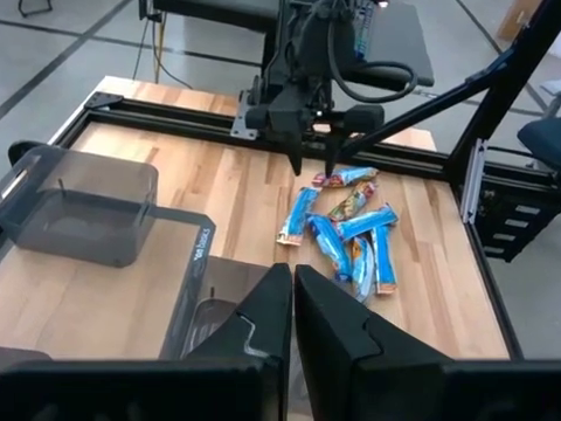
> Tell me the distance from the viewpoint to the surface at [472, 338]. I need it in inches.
21 in
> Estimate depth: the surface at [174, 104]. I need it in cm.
80 cm
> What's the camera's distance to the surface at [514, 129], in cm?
266 cm
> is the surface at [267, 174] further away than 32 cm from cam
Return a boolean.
true
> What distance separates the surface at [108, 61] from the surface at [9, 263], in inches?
100 in
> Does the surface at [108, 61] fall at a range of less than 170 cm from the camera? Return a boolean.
false
